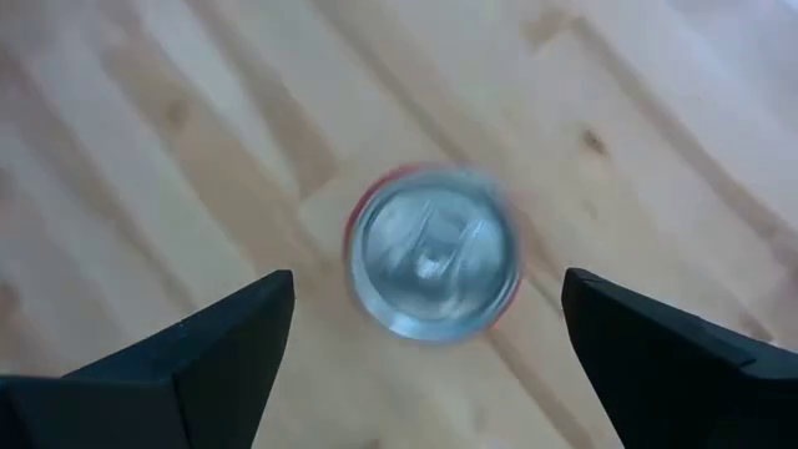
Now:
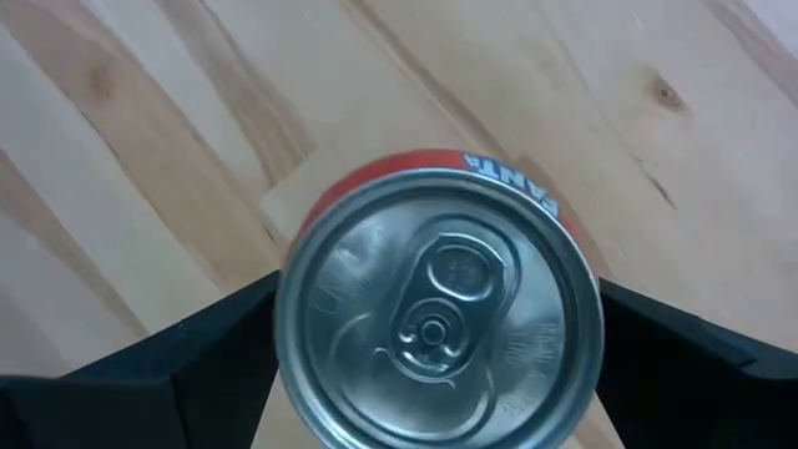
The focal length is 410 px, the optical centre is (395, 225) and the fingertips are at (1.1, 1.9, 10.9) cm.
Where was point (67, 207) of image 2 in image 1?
[141, 208]
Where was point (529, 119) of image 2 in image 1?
[499, 157]
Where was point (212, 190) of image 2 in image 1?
[256, 197]
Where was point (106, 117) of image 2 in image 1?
[177, 141]
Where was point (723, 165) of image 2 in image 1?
[636, 196]
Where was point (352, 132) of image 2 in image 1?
[367, 158]
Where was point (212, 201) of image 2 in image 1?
[255, 205]
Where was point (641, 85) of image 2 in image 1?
[577, 135]
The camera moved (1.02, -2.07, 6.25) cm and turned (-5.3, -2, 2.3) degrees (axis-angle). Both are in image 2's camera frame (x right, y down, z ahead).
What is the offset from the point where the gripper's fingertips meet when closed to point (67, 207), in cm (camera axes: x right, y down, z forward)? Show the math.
Match in image 1: (141, 208)
Lens distortion: small
With the camera's turn undone = (141, 208) rotated by (5.3, 2, -2.3) degrees = (158, 180)
Parallax in x = 158 - 67 = 91 px
Pixels from centre = 158 - 395 = -237 px
Depth = (focal length · move right - pixels from centre · move ahead) / parallax = (410 · 1.02 - (-237) · 6.25) / 91 = (418.2 - (-1481.25)) / 91 = 1899.45 / 91 = 20.9 cm
Right of the camera ≈ -17.0 cm
Down from the camera ≈ -0.9 cm
Offset = (right, down, depth) - fingertips = (-17.0, -0.9, 20.9) - (1.1, 1.9, 10.9) = (-18.1, -2.8, 10.0) cm
Would closing now pinch that exact spot? no
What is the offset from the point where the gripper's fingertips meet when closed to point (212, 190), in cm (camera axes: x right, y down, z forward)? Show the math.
Match in image 1: (256, 197)
Lens distortion: small
With the camera's turn undone = (256, 197) rotated by (5.3, 2, -2.3) degrees = (269, 164)
Parallax in x = 269 - 212 = 57 px
Pixels from centre = 269 - 395 = -126 px
Depth = (focal length · move right - pixels from centre · move ahead) / parallax = (410 · 1.02 - (-126) · 6.25) / 57 = (418.2 - (-787.5)) / 57 = 1205.7 / 57 = 21.2 cm
Right of the camera = (x - centre x) · depth / focal length = (212 - 395) · 21.2 / 410 = -9.5 cm
Down from the camera = (y - centre y) · depth / focal length = (190 - 225) · 21.2 / 410 = -1.8 cm
Offset = (right, down, depth) - fingertips = (-9.5, -1.8, 21.2) - (1.1, 1.9, 10.9) = (-10.6, -3.7, 10.3) cm
Would closing now pinch that exact spot? no
